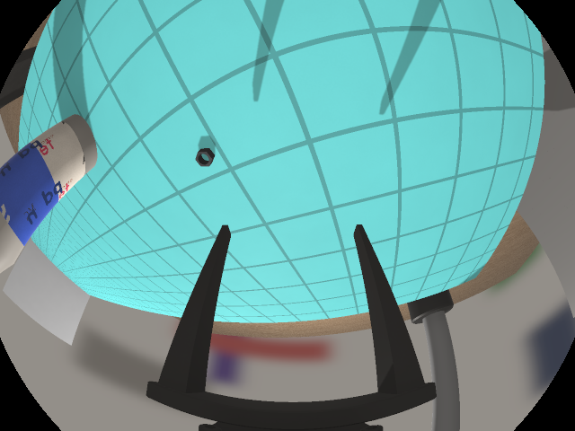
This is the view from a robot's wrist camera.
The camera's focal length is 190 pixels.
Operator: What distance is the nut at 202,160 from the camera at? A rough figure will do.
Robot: 4 inches.
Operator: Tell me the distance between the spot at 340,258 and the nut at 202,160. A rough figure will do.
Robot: 5 inches.
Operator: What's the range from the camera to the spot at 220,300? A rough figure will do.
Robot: 10 inches.
